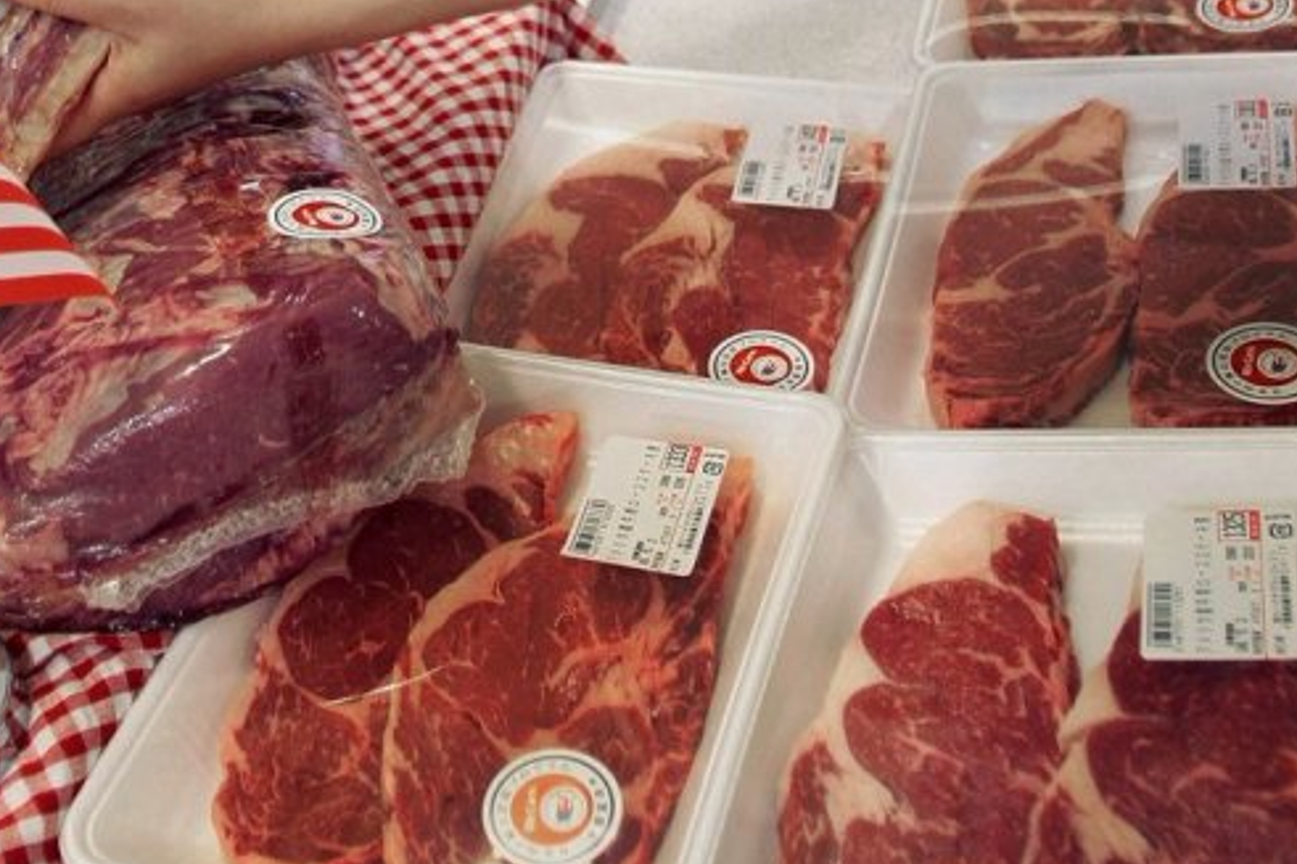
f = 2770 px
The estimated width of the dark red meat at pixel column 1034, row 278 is 0.1 metres.
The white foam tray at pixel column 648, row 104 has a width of 0.2 metres.
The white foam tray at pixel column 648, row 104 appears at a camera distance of 1.4 metres.
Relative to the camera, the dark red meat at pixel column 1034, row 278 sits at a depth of 1.2 metres.
